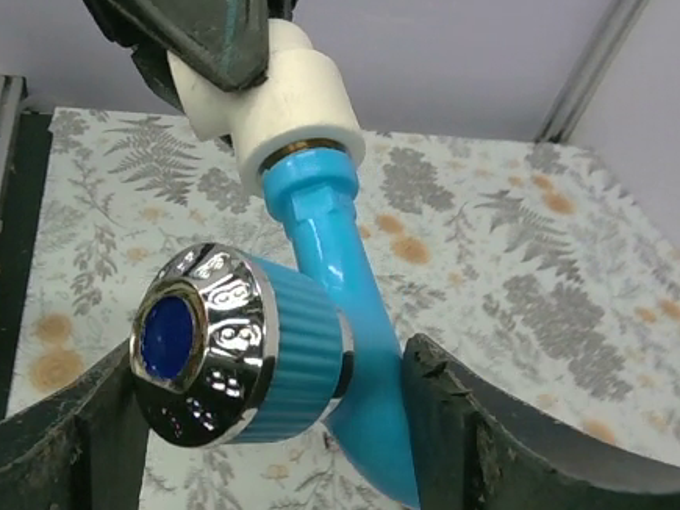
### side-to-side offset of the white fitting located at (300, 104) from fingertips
Right: 0.7 cm.

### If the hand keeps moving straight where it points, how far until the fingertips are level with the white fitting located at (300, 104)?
Approx. 6.0 cm.

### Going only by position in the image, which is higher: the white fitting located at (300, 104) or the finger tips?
The white fitting located at (300, 104).

